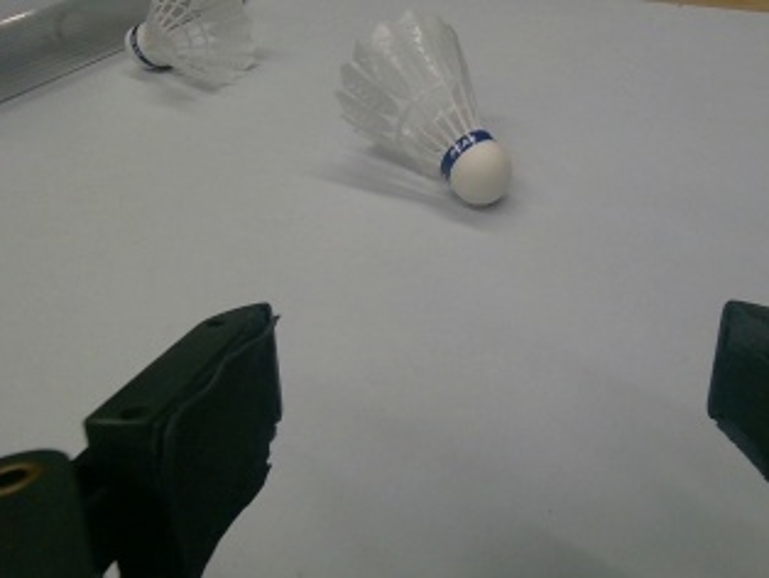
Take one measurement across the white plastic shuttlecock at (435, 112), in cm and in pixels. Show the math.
Real span ≈ 4.8 cm
Edges: (372, 139), (474, 96)
Span in pixels = sqrt((474 - 372)^2 + (139 - 96)^2) = 111 px
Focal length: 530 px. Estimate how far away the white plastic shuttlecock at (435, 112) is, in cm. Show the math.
Distance from the camera = focal length * real span / span in pixels = 530 * 4.8 / 111 = 22.9 cm
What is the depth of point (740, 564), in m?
0.121
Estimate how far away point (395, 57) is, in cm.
21.5
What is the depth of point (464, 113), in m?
0.213
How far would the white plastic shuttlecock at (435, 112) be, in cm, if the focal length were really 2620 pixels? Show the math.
Distance from the camera = focal length * real span / span in pixels = 2620 * 4.8 / 111 = 113.3 cm
